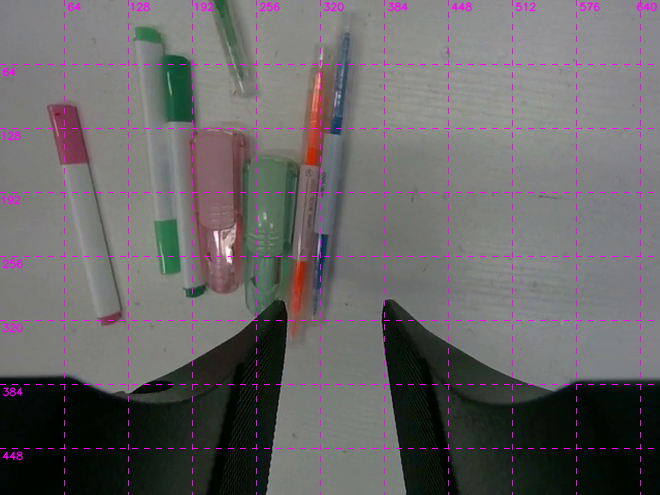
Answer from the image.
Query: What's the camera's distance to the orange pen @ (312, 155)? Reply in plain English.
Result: The depth at the orange pen @ (312, 155) is 19.4 centimetres.
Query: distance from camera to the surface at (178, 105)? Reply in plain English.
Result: The distance from the camera to the surface at (178, 105) is 19.6 centimetres.
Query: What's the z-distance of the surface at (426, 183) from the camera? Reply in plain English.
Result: Looking through the camera, the surface at (426, 183) is about 19.6 centimetres away.
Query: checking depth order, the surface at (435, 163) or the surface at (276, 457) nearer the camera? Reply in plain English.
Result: Comparing the surface at (435, 163) with the surface at (276, 457), the nearer to the camera is the surface at (435, 163).
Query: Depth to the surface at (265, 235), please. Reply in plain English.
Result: The depth of the surface at (265, 235) is 20.3 centimetres.
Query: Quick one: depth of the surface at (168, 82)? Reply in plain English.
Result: The distance between the lens and the surface at (168, 82) is 19.3 centimetres.
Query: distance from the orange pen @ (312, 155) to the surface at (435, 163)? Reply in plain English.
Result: The Euclidean distance from the orange pen @ (312, 155) to the surface at (435, 163) measures 5.9 centimetres.
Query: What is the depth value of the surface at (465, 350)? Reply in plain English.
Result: The distance from the camera to the surface at (465, 350) comes out to 21.6 centimetres.
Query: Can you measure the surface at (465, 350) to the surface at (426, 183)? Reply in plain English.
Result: The distance separating the surface at (465, 350) and the surface at (426, 183) is roughly 9.1 centimetres.
